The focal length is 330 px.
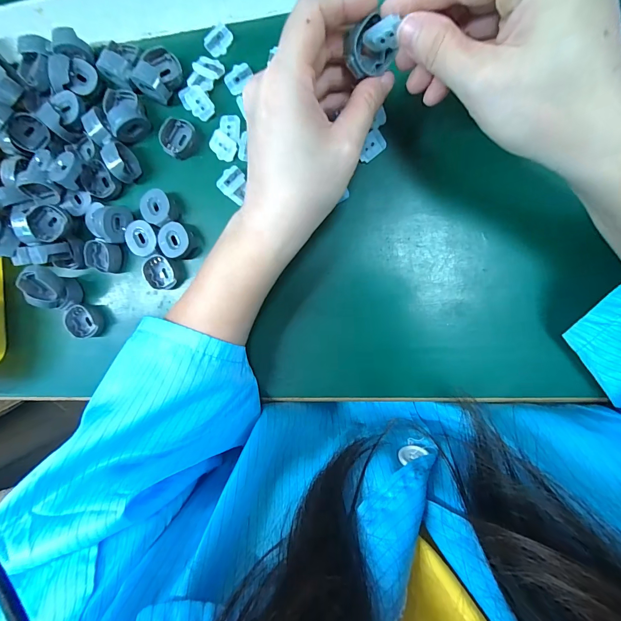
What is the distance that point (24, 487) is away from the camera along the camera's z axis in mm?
185

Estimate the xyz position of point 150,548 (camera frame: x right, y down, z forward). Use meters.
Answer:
(-0.084, 0.125, 0.174)

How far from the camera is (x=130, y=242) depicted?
0.27m

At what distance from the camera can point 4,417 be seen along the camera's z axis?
13.50 inches

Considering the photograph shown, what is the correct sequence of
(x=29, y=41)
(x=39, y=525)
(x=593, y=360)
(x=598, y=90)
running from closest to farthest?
(x=598, y=90)
(x=39, y=525)
(x=593, y=360)
(x=29, y=41)

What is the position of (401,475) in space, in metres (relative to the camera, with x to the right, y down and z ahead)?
(0.052, 0.096, 0.192)

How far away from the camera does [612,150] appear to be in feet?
0.47

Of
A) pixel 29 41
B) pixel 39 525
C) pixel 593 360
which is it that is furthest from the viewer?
pixel 29 41

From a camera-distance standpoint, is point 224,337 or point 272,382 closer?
point 224,337

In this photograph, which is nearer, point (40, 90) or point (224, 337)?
point (224, 337)

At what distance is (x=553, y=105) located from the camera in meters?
0.14

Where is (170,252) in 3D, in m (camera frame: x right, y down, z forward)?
(-0.110, -0.045, 0.261)

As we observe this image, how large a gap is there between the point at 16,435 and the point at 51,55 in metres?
0.37

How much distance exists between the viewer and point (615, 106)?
13.5 centimetres

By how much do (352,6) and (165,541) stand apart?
29.4cm

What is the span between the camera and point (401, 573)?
0.16 metres

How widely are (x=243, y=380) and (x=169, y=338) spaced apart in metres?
0.06

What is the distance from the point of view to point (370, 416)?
0.913 feet

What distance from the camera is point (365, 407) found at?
290 millimetres

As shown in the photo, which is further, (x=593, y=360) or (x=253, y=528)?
(x=593, y=360)

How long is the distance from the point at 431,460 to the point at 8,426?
41.9 cm

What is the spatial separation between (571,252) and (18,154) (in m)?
0.43

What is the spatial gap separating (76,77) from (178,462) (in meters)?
0.31
